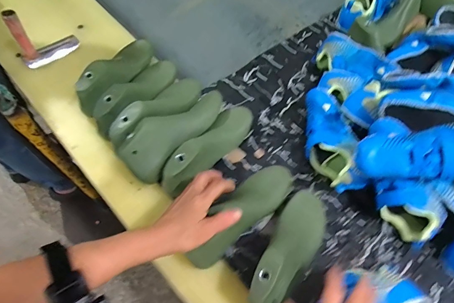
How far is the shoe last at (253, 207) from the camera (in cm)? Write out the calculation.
Opposite edges: (188, 258), (287, 169)
Physical size ≈ 22.1 cm
Apparent size = √((287 − 188)² + (258 − 169)²) = 133 px
Focal length ≈ 330 px
Depth = focal length × physical size / apparent size = 330 × 22.1 / 133 = 54.8 cm
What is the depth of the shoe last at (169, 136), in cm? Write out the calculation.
Opposite edges: (217, 91), (136, 176)
Physical size ≈ 21.2 cm
Apparent size = √((217 − 136)² + (176 − 91)²) = 117 px
Depth = focal length × physical size / apparent size = 330 × 21.2 / 117 = 59.8 cm
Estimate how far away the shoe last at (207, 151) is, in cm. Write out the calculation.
Opposite edges: (161, 185), (251, 112)
Physical size ≈ 21.2 cm
Apparent size = √((251 − 161)² + (185 − 112)²) = 116 px
Depth = focal length × physical size / apparent size = 330 × 21.2 / 116 = 60.3 cm
